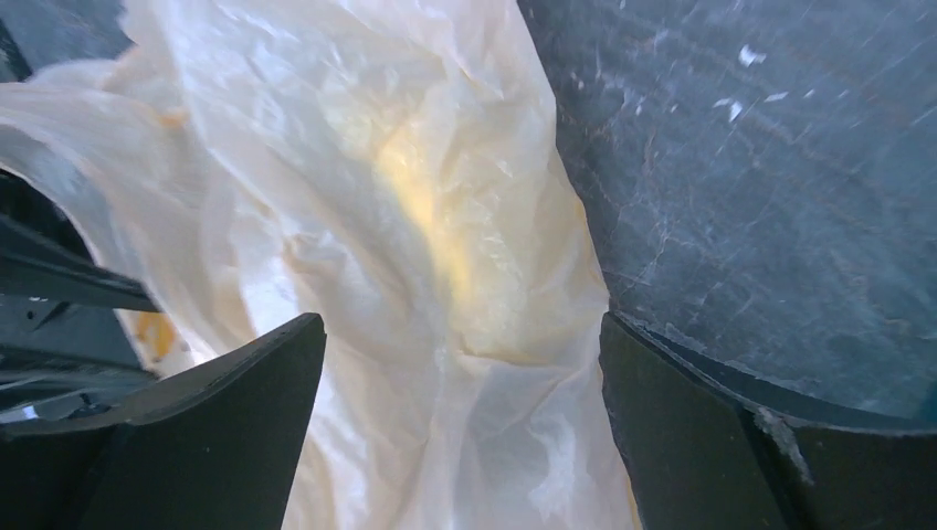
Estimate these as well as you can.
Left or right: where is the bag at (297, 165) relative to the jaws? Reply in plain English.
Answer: The side of the gripper that the bag at (297, 165) is on is the left.
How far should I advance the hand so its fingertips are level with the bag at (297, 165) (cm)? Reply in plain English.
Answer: Along the gripper's pointing direction, the bag at (297, 165) lies ahead of the fingertips by 7.0 centimetres.
